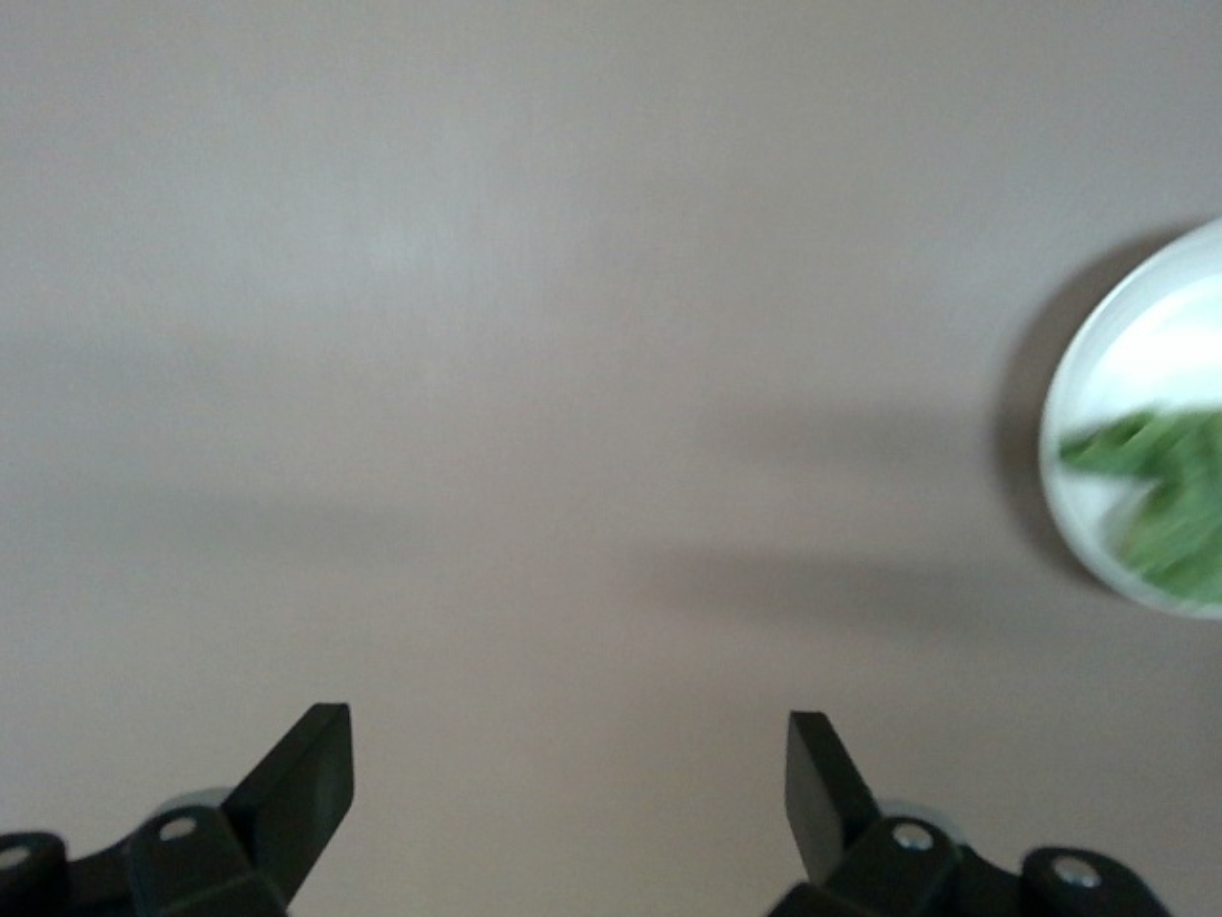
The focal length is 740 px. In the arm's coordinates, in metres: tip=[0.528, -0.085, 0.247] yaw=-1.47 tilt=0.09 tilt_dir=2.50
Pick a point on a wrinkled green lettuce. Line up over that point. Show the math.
Wrinkled green lettuce: pixel (1169, 449)
Spot straight below the gripper: (625, 509)
Error right in the image ≈ 0.274 m
Error up in the image ≈ 0.032 m
Image right, in the arm's axes = (cos(yaw), sin(yaw)) = (cos(-1.47), sin(-1.47)) = (0.101, -0.995)
Image up, in the arm's axes = (-sin(yaw), cos(yaw)) = (0.995, 0.101)
Move = error right · image right + error up · image up = 0.274 · (0.101, -0.995) + 0.032 · (0.995, 0.101) = (0.060, -0.269) m
New position = tip + move = (0.528, -0.085) + (0.060, -0.269) = (0.588, -0.354) m
Distance to move = √(0.060² + (-0.269)²) = 0.276 m
Lined up to begin with (within 0.02 m)? 0.276 ≥ 0.02, so no
